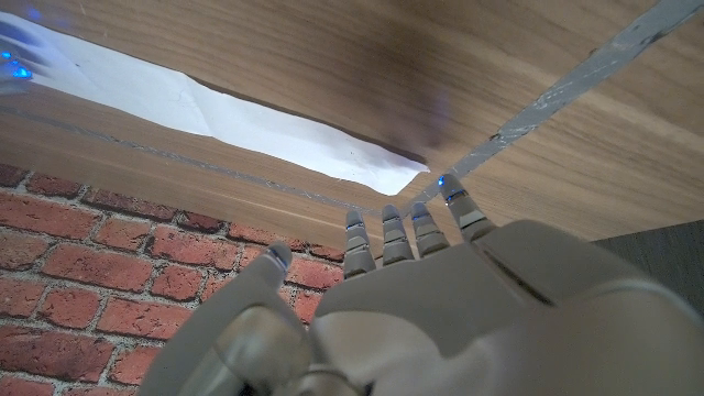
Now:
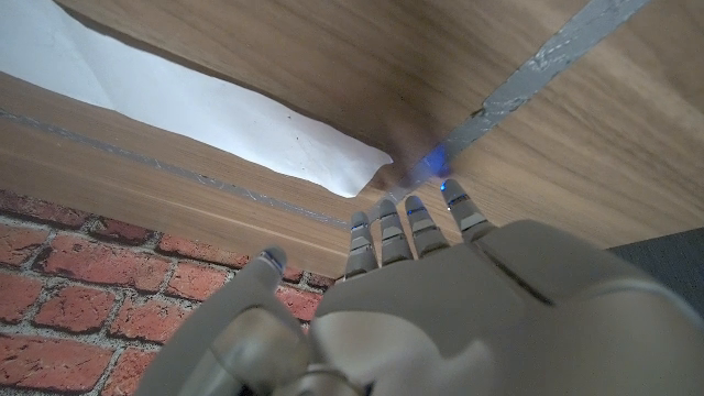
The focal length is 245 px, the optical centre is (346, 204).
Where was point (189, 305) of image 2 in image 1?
hidden
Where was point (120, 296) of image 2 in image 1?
[205, 273]
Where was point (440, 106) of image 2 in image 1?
[463, 132]
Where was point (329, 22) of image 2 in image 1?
[377, 87]
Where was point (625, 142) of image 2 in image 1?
[627, 153]
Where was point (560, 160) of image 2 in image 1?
[571, 166]
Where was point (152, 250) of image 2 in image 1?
[224, 236]
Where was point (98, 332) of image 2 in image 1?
[194, 300]
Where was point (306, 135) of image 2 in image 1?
[355, 154]
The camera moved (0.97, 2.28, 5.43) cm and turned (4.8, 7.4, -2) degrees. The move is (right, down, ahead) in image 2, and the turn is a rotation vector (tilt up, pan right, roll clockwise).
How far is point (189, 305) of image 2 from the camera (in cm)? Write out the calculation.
In image 1: hidden, so can't triangulate
Depth ≈ 43.6 cm
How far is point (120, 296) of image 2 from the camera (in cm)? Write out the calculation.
In image 1: (205, 273)
Lens distortion: small, but non-square pixels can throw off triangulation
Depth ≈ 40.7 cm
